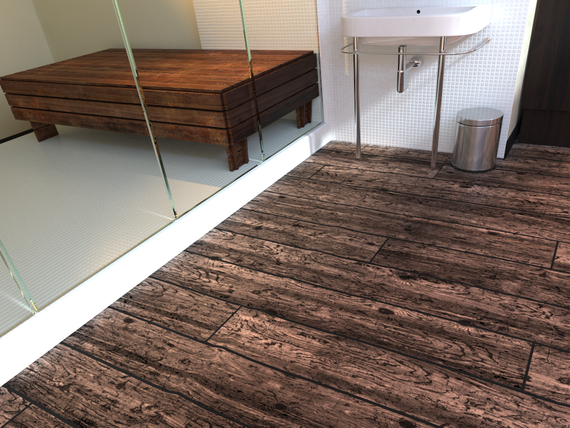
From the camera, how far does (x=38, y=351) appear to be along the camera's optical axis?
159cm

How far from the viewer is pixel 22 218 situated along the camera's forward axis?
146cm

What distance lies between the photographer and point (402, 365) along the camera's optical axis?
4.72 ft

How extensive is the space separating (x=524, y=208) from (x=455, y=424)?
123cm

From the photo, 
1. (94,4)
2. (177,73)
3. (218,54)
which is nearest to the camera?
(94,4)

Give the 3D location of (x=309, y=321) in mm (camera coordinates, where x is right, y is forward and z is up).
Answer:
(82, 1638, -290)

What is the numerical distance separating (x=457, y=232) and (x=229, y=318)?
3.30 feet

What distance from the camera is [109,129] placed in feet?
5.48

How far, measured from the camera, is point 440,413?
1292 millimetres

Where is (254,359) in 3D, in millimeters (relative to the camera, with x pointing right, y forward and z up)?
(-93, 1515, -385)

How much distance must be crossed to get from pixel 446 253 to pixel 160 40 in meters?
1.33

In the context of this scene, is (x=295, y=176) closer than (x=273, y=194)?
No

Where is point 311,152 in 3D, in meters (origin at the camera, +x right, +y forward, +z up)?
(0.16, 2.93, 0.48)

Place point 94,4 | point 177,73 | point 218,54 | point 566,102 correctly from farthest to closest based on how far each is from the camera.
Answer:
point 566,102
point 218,54
point 177,73
point 94,4

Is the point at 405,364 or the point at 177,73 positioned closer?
the point at 405,364

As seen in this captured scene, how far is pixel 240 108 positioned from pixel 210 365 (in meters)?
1.24

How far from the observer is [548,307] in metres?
1.59

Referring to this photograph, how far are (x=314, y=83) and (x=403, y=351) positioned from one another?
1.83 m

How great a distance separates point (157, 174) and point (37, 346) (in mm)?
739

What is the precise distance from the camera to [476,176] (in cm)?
247

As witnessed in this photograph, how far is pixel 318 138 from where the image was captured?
2.96 m

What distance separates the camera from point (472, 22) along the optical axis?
6.98ft

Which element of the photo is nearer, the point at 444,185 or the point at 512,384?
the point at 512,384
